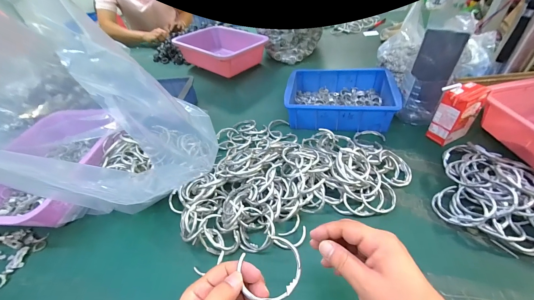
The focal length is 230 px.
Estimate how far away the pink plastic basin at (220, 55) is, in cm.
83.4
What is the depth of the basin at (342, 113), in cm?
55.7
